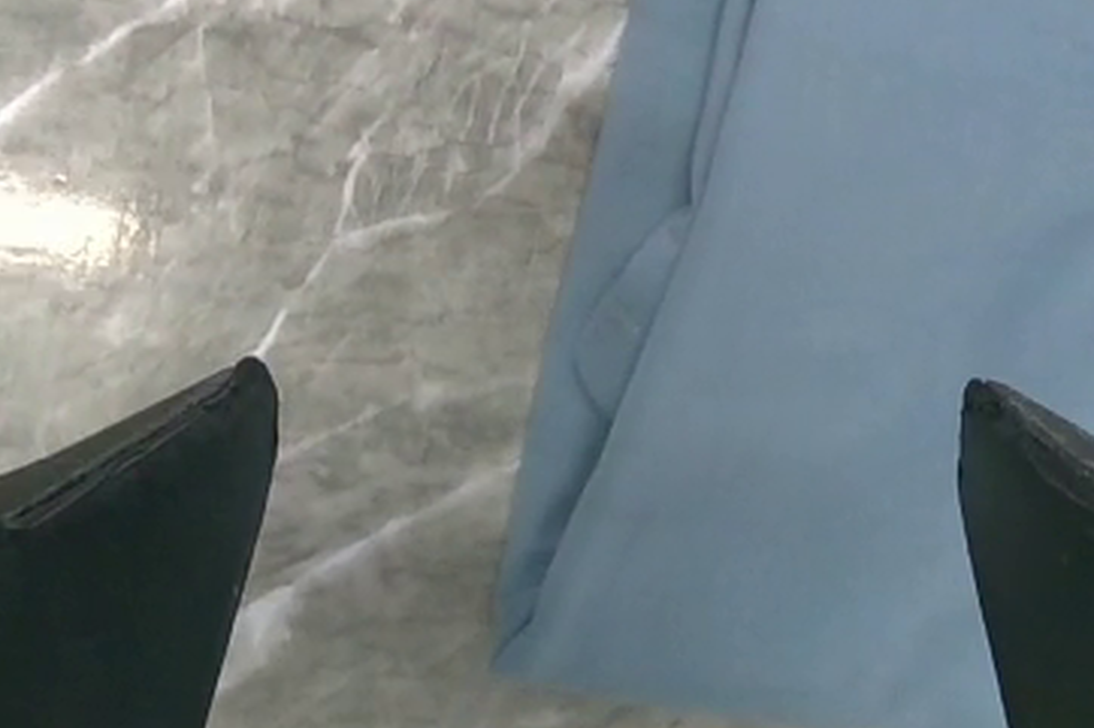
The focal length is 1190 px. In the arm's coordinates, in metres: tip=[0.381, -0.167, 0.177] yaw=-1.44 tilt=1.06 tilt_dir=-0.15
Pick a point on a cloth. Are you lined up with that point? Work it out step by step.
Cloth: pixel (902, 164)
Spot straight below the gripper: (355, 397)
Gap right in the image ≈ 0.149 m
Gap up in the image ≈ 0.069 m
Image right, in the arm's axes = (cos(yaw), sin(yaw)) = (cos(-1.44), sin(-1.44)) = (0.130, -0.991)
Image up, in the arm's axes = (-sin(yaw), cos(yaw)) = (0.991, 0.130)
Move = gap right × image right + gap up × image up = 0.149 × (0.130, -0.991) + 0.069 × (0.991, 0.130) = (0.088, -0.139) m
New position = tip + move = (0.381, -0.167) + (0.088, -0.139) = (0.469, -0.306) m
Distance to move = √(0.088² + (-0.139)²) = 0.165 m
Lined up (within 0.02 m)? 0.165 ≥ 0.02, so no
